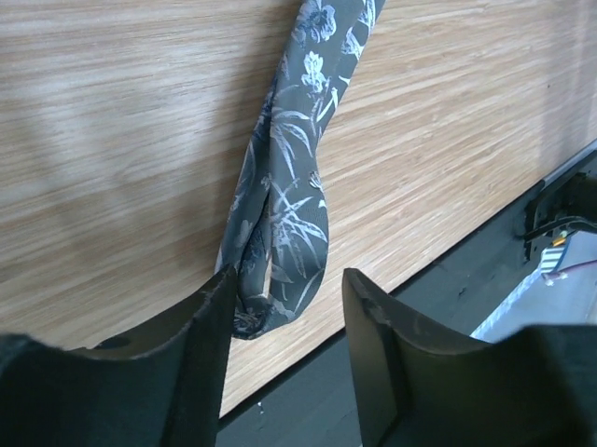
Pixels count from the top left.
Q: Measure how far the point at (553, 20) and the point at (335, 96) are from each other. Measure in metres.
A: 0.270 metres
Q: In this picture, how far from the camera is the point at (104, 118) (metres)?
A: 0.120 metres
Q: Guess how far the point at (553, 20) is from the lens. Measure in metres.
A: 0.304 metres
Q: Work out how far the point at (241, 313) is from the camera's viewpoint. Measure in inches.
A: 5.8 inches
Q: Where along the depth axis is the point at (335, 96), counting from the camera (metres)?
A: 0.160 metres
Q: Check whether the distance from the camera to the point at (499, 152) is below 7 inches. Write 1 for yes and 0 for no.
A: 0
